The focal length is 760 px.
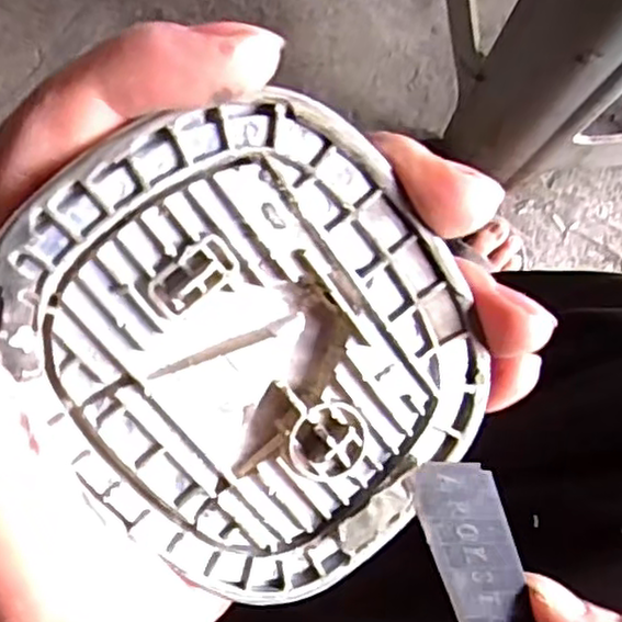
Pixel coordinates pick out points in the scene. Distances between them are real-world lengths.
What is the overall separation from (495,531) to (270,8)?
0.89m

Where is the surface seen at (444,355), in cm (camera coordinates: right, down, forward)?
(2.6, 0.9, 14.9)

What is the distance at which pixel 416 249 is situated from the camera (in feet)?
0.47

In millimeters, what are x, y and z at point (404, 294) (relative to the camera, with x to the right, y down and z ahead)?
(17, -3, 145)

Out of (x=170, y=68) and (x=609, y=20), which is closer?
(x=170, y=68)

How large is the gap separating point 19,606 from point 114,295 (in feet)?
0.18

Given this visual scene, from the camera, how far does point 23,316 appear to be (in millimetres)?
125

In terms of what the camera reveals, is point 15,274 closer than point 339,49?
Yes

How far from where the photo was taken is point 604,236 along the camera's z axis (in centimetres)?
95.3

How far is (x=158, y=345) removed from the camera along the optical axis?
13.4 centimetres

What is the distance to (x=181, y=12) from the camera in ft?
3.12

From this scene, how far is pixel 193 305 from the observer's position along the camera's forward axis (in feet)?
0.44

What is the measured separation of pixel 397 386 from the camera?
0.15 m

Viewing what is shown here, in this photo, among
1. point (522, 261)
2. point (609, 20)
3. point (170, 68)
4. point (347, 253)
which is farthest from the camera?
point (522, 261)

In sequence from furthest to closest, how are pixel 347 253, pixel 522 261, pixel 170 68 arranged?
pixel 522 261 → pixel 347 253 → pixel 170 68

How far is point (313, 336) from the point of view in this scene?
149 mm

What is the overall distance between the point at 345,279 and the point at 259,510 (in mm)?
47

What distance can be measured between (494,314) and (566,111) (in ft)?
2.02

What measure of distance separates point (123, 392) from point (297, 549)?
0.05 metres

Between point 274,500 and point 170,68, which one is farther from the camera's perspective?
point 274,500

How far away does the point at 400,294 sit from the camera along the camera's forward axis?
0.475 feet

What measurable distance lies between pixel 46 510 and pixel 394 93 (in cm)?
88.5

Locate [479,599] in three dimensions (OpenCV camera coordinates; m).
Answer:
(0.037, 0.064, 0.161)
